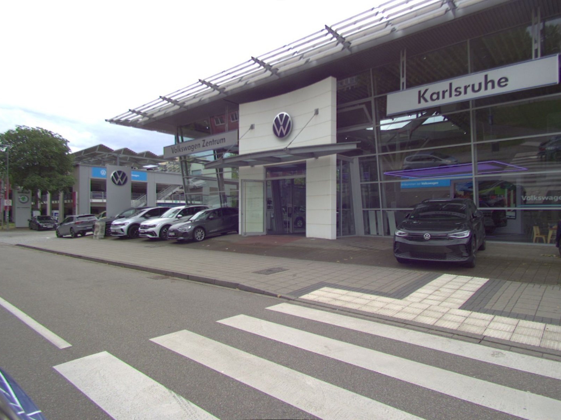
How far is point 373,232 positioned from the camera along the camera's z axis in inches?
601

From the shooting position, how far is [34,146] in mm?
36269

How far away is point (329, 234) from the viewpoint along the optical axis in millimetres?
13266

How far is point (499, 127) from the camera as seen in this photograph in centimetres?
2313

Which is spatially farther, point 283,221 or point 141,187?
point 141,187

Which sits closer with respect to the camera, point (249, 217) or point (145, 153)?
point (249, 217)

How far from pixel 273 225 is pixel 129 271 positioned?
9579 mm

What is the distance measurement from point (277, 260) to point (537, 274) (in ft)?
21.4

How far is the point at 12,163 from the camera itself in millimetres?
35972

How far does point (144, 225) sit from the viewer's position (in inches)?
699

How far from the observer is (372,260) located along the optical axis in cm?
1001

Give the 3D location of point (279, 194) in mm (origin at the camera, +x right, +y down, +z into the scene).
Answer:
(-64, -818, 18269)

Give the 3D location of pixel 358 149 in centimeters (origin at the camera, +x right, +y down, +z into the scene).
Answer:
(257, -193, 1152)

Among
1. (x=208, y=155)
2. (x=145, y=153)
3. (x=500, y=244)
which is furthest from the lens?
(x=145, y=153)

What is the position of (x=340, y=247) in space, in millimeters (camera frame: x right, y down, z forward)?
(2046, 1264, 11953)

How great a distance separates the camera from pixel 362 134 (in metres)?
16.0

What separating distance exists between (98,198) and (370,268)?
4464cm

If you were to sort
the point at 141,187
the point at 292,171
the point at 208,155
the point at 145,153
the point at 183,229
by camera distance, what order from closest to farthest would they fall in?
the point at 183,229, the point at 292,171, the point at 208,155, the point at 145,153, the point at 141,187

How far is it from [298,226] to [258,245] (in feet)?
23.2

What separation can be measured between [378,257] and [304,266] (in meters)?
2.50

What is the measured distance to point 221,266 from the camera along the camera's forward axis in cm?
981

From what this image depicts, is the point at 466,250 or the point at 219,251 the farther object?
the point at 219,251

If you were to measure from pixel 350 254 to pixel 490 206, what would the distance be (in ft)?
18.6
